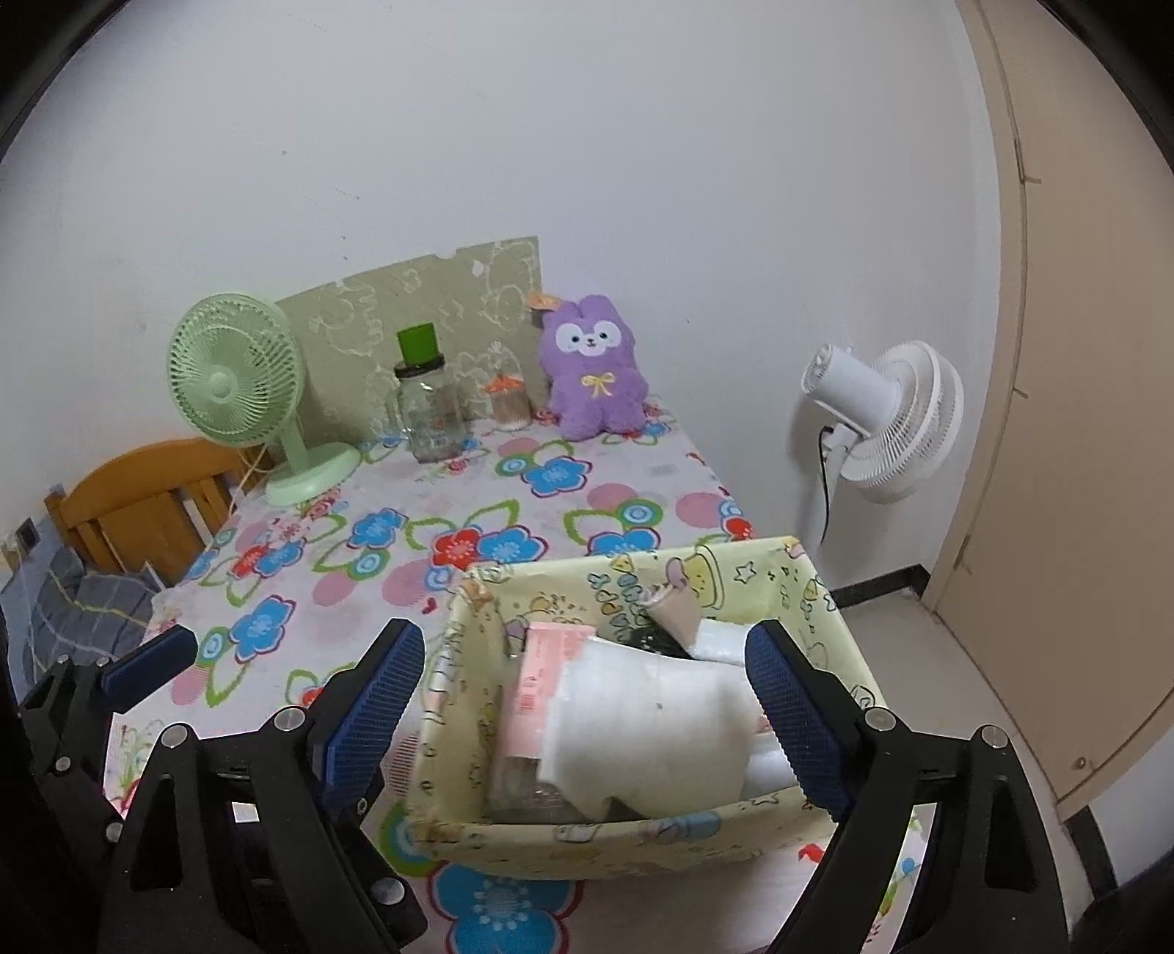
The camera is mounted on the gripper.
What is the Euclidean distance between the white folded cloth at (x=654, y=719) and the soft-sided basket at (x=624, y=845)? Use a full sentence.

The direct distance between the white folded cloth at (x=654, y=719) and the soft-sided basket at (x=624, y=845) works out to 5.3 centimetres.

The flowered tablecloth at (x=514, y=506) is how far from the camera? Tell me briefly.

The depth of the flowered tablecloth at (x=514, y=506) is 49.3 centimetres.

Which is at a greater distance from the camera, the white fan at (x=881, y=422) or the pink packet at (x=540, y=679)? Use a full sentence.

Comparing how far the white fan at (x=881, y=422) and the pink packet at (x=540, y=679) are from the camera, the farther is the white fan.

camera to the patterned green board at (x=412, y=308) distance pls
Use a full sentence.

From the viewpoint of this photo, the patterned green board at (x=412, y=308) is 62.8 centimetres away.

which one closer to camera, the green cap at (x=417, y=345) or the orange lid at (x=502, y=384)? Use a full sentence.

The green cap at (x=417, y=345) and the orange lid at (x=502, y=384) differ in depth, and the closer of them is the green cap.

